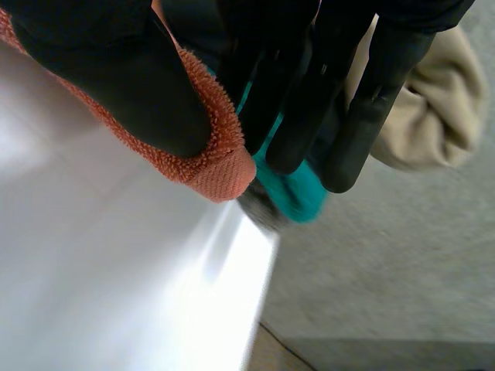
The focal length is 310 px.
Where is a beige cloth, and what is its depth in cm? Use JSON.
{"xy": [431, 131], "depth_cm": 17.7}
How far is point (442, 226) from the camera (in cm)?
73.2
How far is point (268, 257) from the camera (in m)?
0.254
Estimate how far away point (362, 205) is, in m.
0.763
